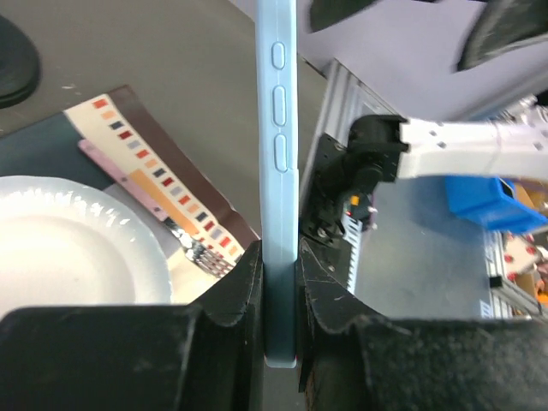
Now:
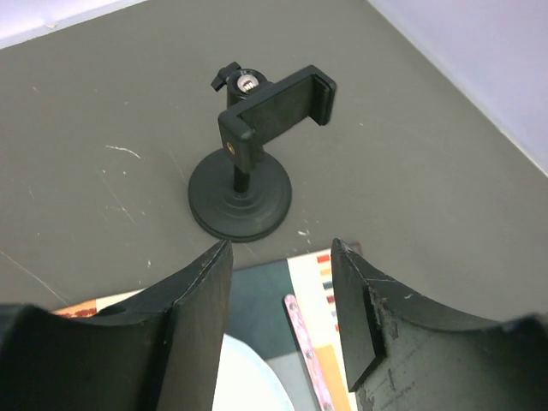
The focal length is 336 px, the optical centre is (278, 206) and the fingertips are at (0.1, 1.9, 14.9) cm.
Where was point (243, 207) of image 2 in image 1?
out of view
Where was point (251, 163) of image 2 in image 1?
out of view
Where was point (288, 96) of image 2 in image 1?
out of view
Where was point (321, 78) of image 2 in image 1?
out of view
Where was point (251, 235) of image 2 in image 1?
[5, 94]
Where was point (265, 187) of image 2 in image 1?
out of view
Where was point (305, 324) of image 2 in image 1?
[109, 158]
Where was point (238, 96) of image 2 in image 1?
out of view
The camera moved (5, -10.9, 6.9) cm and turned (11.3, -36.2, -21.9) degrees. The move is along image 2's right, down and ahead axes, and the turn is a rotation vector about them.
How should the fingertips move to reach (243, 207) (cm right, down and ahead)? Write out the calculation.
In image 1: out of view, so can't triangulate
Estimated depth ≈ 35.0 cm
Right of the camera = (x - centre x) × depth / focal length = (243 - 278) × 35.0 / 336 = -3.6 cm
Down from the camera = (y - centre y) × depth / focal length = (207 - 206) × 35.0 / 336 = 0.1 cm
Offset = (right, down, depth) - fingertips = (-3.6, 0.1, 35.0) - (0.1, 1.9, 14.9) = (-3.7, -1.8, 20.1) cm
Between the fingers? no
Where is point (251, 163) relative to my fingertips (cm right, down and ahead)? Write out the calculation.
In image 1: out of view, so can't triangulate
Estimated depth ≈ 19.8 cm
Right of the camera = (x - centre x) × depth / focal length = (251 - 278) × 19.8 / 336 = -1.6 cm
Down from the camera = (y - centre y) × depth / focal length = (163 - 206) × 19.8 / 336 = -2.5 cm
Offset = (right, down, depth) - fingertips = (-1.6, -2.5, 19.8) - (0.1, 1.9, 14.9) = (-1.7, -4.4, 4.9) cm
Between the fingers? no
